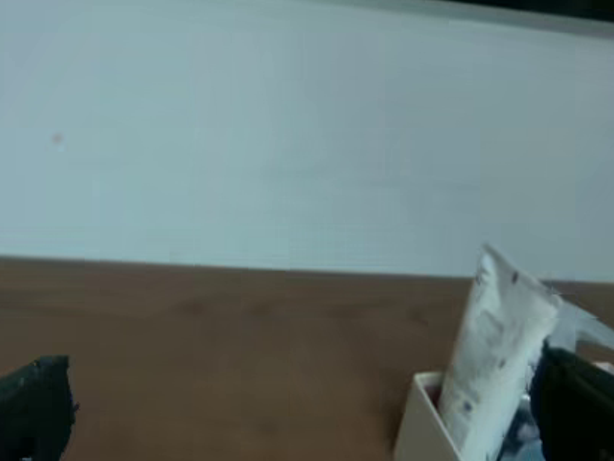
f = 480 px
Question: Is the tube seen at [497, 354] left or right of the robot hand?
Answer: Easy: right.

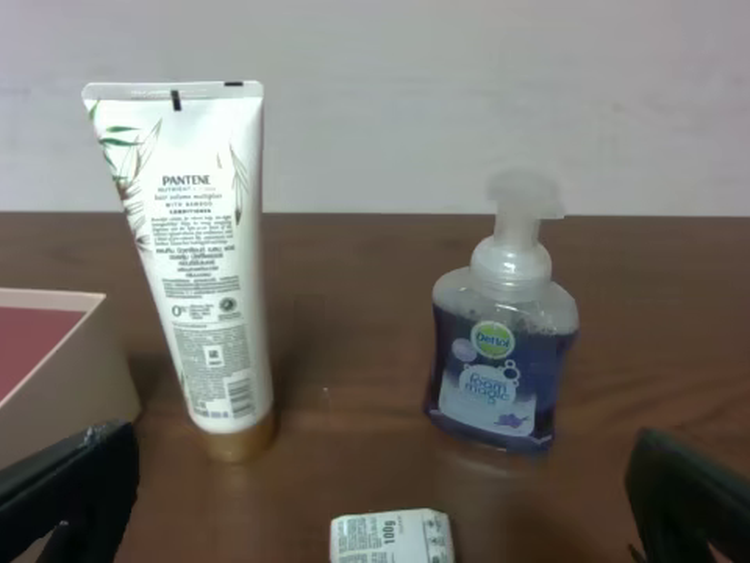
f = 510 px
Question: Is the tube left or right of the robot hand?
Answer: Easy: left.

